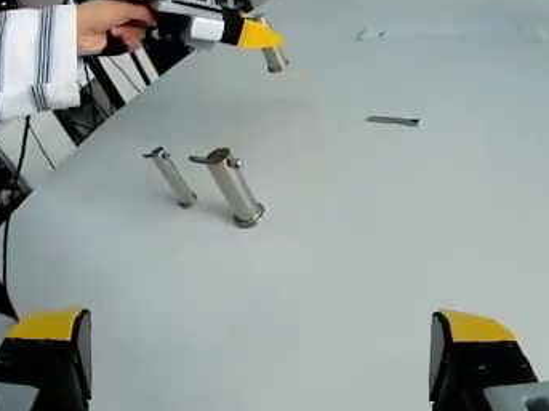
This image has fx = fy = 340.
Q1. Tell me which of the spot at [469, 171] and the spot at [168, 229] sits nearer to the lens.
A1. the spot at [469, 171]

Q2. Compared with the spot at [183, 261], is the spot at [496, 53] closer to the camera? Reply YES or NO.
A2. NO

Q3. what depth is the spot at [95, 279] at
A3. 28.6 centimetres

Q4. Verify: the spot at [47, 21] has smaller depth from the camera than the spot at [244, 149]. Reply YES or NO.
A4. YES

